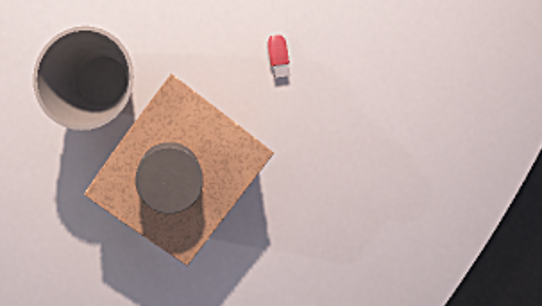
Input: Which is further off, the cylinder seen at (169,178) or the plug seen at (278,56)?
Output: plug
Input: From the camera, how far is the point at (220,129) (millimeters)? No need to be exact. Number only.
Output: 327
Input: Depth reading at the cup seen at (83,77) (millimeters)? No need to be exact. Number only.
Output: 375
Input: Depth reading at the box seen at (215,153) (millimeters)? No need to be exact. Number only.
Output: 329
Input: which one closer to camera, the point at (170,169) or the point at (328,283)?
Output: point at (170,169)
